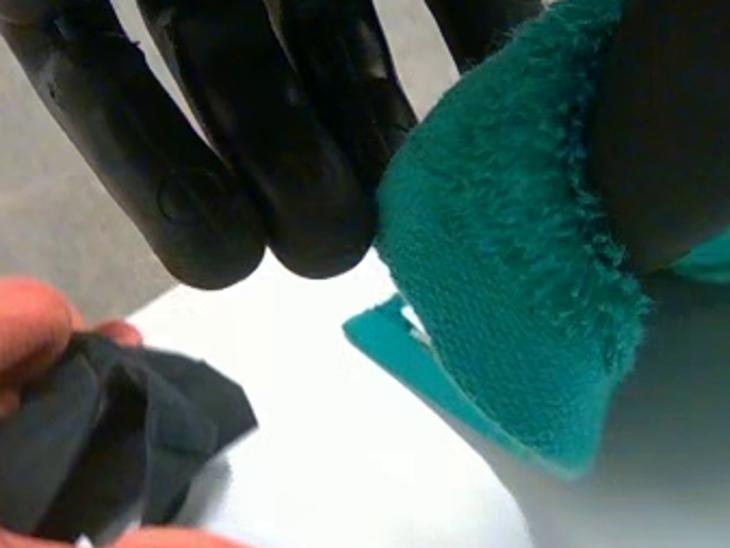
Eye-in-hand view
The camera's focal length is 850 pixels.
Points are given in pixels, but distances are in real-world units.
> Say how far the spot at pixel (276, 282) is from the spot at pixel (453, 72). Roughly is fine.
Straight line: 0.25 metres.
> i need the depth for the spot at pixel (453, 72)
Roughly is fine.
Roughly 0.69 metres.
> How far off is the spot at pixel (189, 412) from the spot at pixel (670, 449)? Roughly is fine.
approx 0.19 metres
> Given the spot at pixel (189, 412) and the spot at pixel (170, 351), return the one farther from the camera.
The spot at pixel (170, 351) is more distant.
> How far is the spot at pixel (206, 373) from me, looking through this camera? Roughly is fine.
Somewhere near 0.47 metres.
